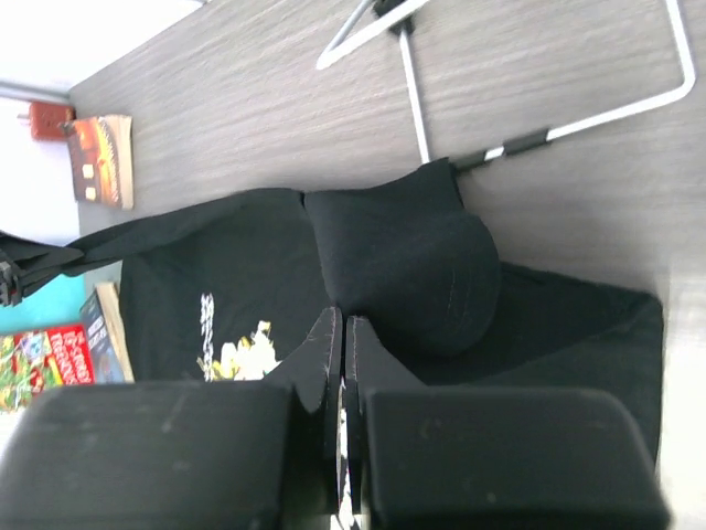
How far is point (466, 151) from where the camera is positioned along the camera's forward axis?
291mm

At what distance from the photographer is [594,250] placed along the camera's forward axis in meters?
0.246

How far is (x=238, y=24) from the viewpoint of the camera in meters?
0.434

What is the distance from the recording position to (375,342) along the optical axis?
0.108 m

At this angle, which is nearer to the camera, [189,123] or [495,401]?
[495,401]

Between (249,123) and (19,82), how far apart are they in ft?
1.788

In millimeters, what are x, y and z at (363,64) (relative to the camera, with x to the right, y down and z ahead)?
(7, -158, 340)

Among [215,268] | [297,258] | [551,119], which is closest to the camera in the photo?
[551,119]

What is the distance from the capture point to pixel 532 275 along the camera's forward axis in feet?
0.876

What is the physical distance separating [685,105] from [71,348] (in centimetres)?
90.8

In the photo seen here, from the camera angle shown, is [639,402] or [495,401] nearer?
[495,401]

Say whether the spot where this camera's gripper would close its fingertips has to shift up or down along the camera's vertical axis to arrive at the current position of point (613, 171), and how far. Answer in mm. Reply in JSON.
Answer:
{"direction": "up", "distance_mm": 69}

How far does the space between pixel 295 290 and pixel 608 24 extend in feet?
1.003

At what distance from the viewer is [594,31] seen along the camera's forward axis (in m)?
0.237

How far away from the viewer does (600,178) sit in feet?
0.792

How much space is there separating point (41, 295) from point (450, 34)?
0.790 meters

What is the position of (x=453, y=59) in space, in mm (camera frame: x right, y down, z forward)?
(67, -139, 290)

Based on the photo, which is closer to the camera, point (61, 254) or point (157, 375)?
point (61, 254)

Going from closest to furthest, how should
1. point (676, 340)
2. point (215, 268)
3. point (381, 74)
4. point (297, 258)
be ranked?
point (676, 340) < point (381, 74) < point (297, 258) < point (215, 268)

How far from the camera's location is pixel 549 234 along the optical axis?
26.1 cm

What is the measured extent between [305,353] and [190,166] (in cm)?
47.5

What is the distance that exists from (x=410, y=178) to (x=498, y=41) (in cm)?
10.1

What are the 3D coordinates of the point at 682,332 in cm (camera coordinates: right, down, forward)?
(17.1, 3.6, 22.3)

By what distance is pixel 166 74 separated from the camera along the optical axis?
533 mm

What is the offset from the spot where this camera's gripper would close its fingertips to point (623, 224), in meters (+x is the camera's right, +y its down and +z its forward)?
(0.151, -0.040, 0.086)

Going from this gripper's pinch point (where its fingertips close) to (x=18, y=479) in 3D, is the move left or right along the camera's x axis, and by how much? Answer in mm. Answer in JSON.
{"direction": "left", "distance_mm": 21}

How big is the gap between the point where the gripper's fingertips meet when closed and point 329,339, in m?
0.039
